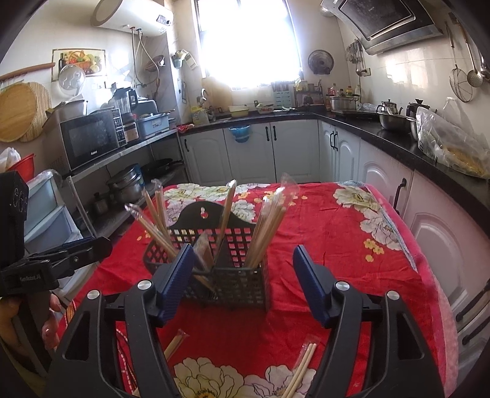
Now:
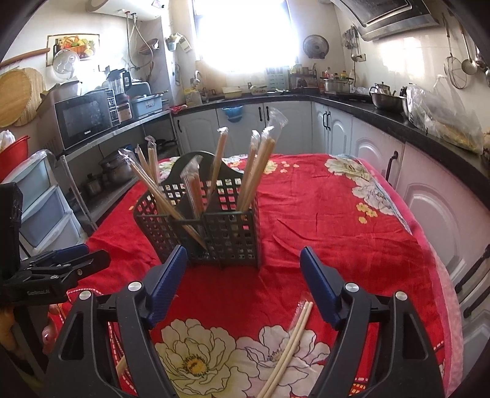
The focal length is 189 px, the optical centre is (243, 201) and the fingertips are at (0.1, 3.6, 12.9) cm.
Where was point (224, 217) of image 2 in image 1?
[234, 272]
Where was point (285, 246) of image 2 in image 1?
[292, 290]
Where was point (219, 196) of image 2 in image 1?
[228, 244]
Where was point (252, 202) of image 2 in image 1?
[262, 258]
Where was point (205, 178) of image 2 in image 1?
[214, 226]
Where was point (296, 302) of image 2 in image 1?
[301, 343]
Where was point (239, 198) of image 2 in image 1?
[248, 253]
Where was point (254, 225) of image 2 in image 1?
[263, 272]
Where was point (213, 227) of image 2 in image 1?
[223, 278]
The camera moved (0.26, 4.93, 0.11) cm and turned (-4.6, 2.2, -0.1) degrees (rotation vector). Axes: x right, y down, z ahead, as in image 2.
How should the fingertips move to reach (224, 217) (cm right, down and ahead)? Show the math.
Match in image 1: (234, 272)
Lens distortion: too large to triangulate
Depth ≈ 22.1 cm
Right of the camera = (x - centre x) * depth / focal length = (224 - 243) * 22.1 / 189 = -2.2 cm
Down from the camera = (y - centre y) * depth / focal length = (217 - 201) * 22.1 / 189 = 1.9 cm
From the fingertips = (right, down, depth) - fingertips = (-2.2, 1.9, 22.1) - (0.1, 3.6, 12.9) = (-2.3, -1.7, 9.2) cm
Between the fingers? no
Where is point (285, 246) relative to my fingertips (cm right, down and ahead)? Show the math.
Match in image 1: (292, 290)
Lens distortion: too large to triangulate
Depth ≈ 28.1 cm
Right of the camera ≈ 6.5 cm
Down from the camera ≈ 7.0 cm
From the fingertips = (right, down, depth) - fingertips = (6.5, 7.0, 28.1) - (0.1, 3.6, 12.9) = (6.4, 3.4, 15.2) cm
Between the fingers? no
